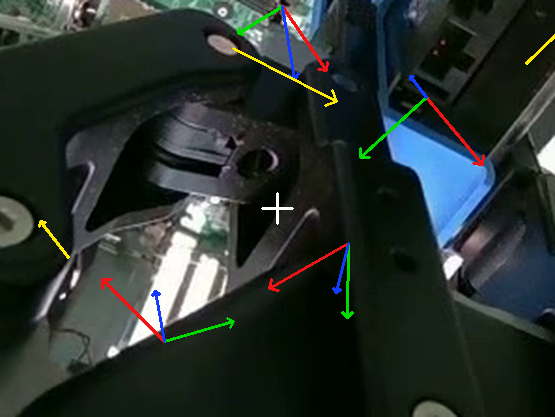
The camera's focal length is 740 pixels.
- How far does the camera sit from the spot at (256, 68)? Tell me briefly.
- It's roughly 110 mm from the lens.
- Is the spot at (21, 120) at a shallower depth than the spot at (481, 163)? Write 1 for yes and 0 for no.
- 1
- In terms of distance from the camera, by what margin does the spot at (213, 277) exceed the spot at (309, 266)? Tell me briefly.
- by 420 mm
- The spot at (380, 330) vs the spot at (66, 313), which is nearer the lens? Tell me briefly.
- The closer one is the spot at (380, 330).
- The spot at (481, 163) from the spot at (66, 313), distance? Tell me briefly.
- 340 mm
